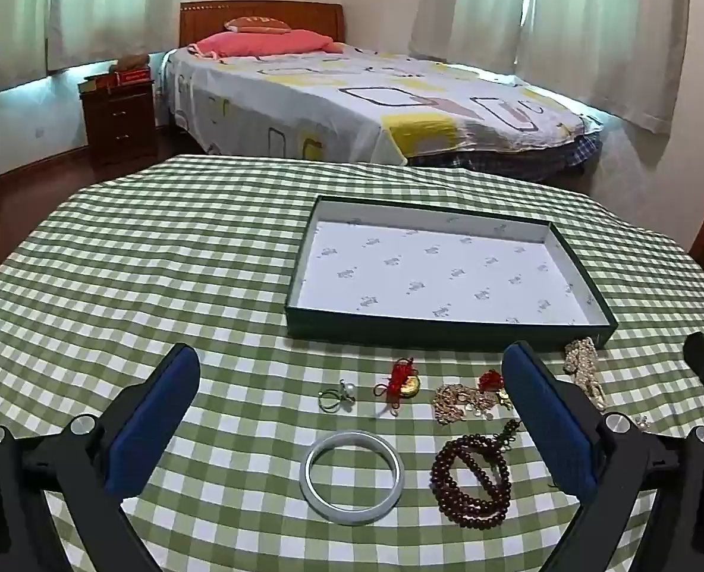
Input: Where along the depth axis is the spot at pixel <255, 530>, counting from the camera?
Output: 7.4 inches.
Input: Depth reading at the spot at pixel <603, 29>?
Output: 42.0 inches, roughly.
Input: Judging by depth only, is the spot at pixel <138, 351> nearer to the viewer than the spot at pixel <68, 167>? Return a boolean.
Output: True
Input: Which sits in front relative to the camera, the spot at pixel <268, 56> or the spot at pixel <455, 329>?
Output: The spot at pixel <455, 329> is nearer the lens.
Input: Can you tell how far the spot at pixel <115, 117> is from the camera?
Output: I'd estimate 63.2 inches.
